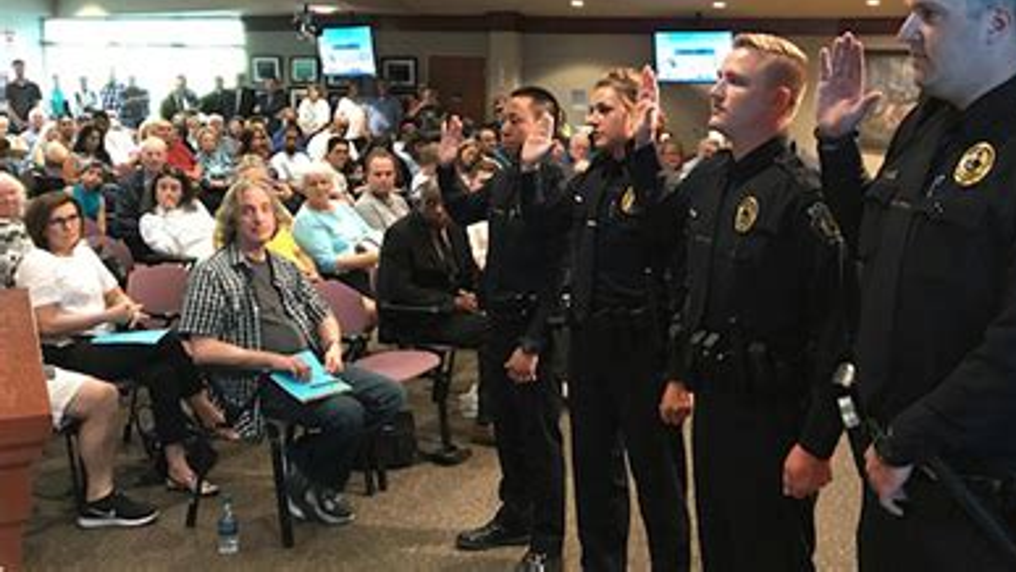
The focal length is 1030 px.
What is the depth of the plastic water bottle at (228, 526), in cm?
346.0
